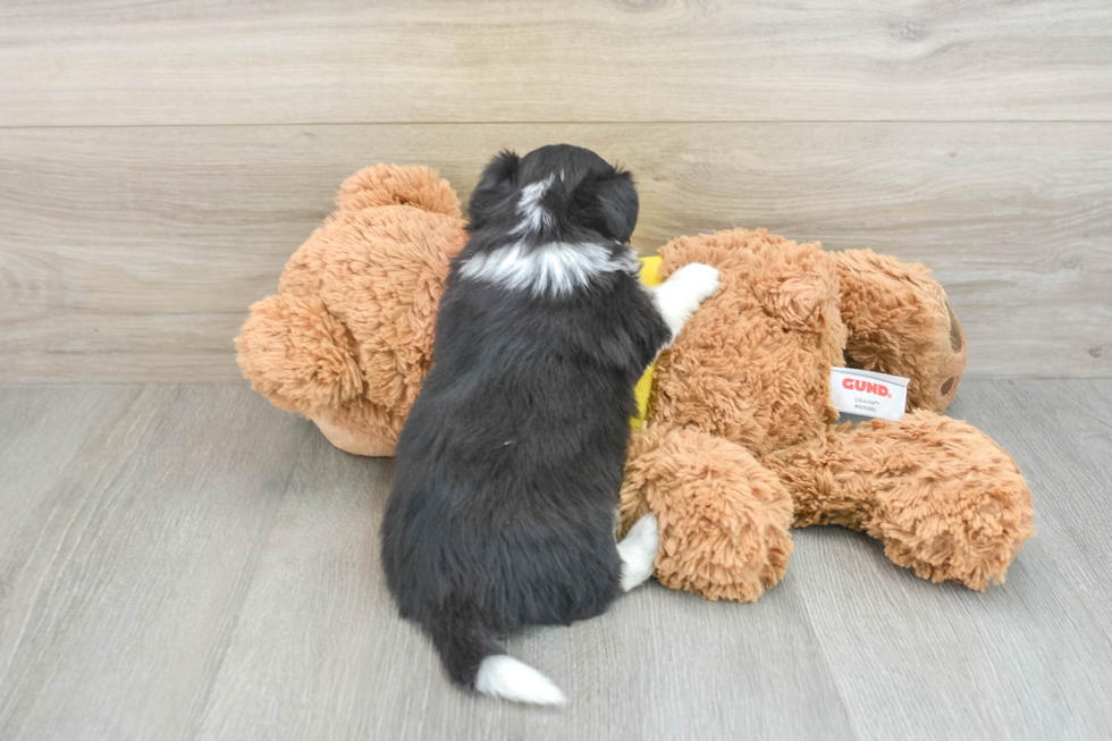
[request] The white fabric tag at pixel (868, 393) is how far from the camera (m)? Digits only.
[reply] 0.561
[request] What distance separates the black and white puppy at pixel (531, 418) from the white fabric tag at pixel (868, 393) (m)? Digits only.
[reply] 0.202
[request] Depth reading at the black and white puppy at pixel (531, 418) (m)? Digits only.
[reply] 0.483
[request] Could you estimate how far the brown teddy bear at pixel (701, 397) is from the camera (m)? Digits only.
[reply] 0.540
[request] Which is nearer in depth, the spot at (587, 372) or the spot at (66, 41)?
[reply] spot at (587, 372)
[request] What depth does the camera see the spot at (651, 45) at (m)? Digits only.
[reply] 0.589
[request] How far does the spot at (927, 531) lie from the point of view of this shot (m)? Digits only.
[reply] 0.501
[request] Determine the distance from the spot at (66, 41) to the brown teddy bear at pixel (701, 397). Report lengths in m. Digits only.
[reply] 0.429
